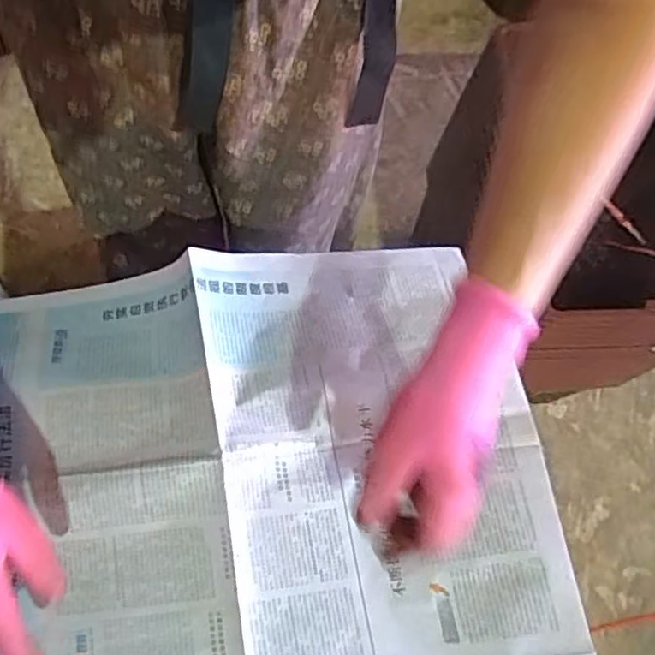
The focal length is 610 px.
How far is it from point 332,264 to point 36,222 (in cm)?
104.9

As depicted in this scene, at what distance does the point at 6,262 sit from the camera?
1.31 m

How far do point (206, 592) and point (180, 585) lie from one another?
0.072 ft

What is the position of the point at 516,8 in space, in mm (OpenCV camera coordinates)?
(438, -749, 1751)

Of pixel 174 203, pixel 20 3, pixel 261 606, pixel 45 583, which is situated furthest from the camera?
pixel 174 203

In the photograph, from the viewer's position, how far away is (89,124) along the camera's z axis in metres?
0.63

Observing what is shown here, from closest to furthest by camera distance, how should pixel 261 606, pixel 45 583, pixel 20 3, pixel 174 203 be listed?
pixel 45 583 < pixel 261 606 < pixel 20 3 < pixel 174 203

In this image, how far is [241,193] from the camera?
71.9cm

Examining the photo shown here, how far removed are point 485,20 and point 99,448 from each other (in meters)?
1.72

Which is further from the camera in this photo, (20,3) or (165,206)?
(165,206)

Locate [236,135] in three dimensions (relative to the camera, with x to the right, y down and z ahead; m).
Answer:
(-0.091, -0.174, 0.611)

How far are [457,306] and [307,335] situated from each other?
0.20 m

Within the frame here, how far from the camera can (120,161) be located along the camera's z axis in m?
0.70

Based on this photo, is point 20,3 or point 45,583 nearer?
point 45,583

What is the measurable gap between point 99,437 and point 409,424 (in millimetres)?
265

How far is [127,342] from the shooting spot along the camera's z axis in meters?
0.54

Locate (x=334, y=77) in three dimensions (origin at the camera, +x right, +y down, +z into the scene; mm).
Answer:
(-1, -216, 605)

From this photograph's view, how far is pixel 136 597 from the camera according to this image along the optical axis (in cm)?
43.3

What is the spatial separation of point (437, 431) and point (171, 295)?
11.85 inches

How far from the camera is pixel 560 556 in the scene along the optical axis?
19.38 inches

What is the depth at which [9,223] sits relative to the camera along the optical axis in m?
1.38

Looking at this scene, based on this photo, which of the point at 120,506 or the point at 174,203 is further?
the point at 174,203

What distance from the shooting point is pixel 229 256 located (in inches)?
22.59
